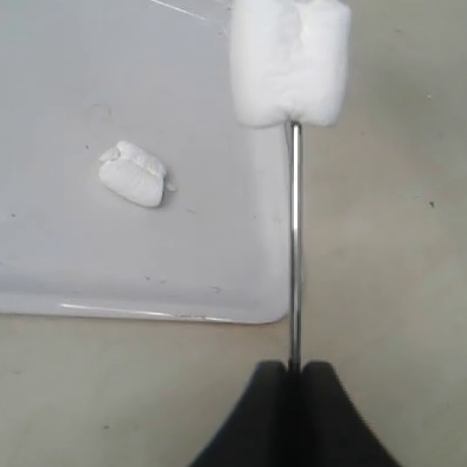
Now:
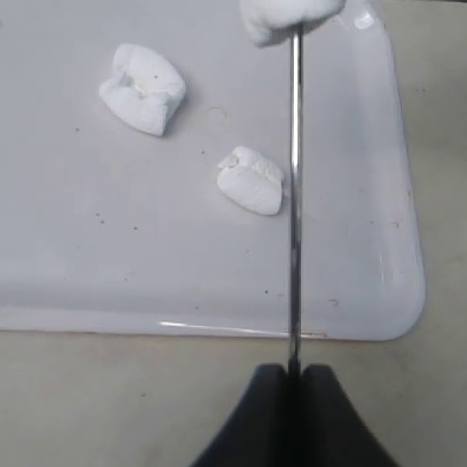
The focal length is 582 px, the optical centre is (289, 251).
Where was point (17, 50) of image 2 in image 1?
out of view
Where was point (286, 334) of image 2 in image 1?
[167, 317]
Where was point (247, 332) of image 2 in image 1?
[126, 314]
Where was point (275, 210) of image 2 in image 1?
[156, 202]
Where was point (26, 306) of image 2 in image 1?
out of view
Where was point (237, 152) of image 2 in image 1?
[119, 146]
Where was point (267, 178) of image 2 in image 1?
[148, 172]
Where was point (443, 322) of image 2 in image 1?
[321, 310]
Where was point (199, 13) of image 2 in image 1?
[85, 18]
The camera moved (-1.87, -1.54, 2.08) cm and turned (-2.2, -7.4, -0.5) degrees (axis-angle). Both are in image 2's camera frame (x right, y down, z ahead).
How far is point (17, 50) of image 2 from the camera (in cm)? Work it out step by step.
Same point in image 1: out of view, so can't triangulate
Estimated depth ≈ 21.5 cm
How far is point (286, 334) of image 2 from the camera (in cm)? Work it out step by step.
Same point in image 1: (167, 317)
Lens distortion: small
Corrected for the turn = (167, 317) rotated by (2.2, 7.4, 0.5) degrees = (244, 293)
Parallax in x = 244 - 286 = -42 px
Pixels from centre = 244 - 289 = -45 px
Depth = (focal length · move right - pixels from centre · move ahead) / parallax = (582 · (-1.87) - (-45) · 2.08) / (-42) = (-1088.34 - (-93.6)) / (-42) = -994.74 / (-42) = 23.7 cm
